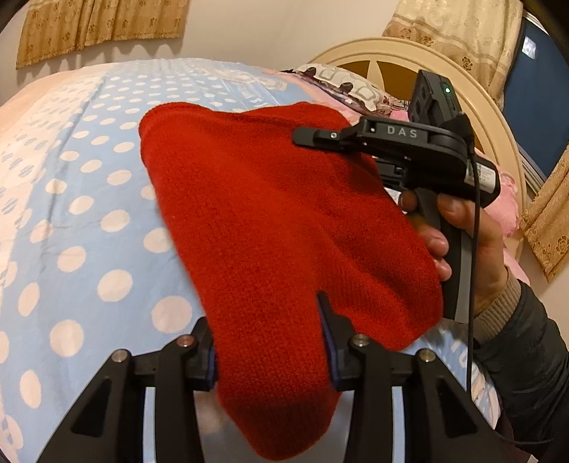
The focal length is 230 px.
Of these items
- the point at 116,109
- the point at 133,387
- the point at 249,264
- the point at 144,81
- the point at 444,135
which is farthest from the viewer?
the point at 144,81

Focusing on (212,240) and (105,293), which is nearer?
(212,240)

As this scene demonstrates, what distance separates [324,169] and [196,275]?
0.12 m

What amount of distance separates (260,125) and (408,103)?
45.79 inches

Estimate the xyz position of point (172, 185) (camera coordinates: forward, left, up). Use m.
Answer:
(0.114, 0.062, 0.026)

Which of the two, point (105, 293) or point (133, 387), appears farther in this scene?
point (105, 293)

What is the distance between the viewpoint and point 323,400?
0.07m

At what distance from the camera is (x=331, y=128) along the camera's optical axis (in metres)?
0.19

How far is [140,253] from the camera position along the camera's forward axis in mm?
157

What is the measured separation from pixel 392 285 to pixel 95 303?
208mm

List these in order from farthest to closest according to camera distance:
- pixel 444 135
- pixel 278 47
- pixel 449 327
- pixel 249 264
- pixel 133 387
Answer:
pixel 278 47 > pixel 449 327 > pixel 444 135 > pixel 249 264 > pixel 133 387

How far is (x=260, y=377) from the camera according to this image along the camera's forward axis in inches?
2.76

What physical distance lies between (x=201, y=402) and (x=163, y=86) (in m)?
0.64

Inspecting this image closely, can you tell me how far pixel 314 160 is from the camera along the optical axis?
16.8 cm

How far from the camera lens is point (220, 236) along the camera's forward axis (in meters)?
0.10

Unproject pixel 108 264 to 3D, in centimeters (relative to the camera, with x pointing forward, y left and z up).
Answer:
(13.9, 13.8, -2.5)

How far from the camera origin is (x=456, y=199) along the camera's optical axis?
13.5 centimetres

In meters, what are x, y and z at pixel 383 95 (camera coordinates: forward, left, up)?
(0.859, -0.468, 0.634)

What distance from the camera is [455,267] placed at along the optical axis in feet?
0.47

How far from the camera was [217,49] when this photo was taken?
1.45 m

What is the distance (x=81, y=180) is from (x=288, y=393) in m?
0.29

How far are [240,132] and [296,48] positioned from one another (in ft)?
6.72

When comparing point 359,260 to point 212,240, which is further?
point 359,260
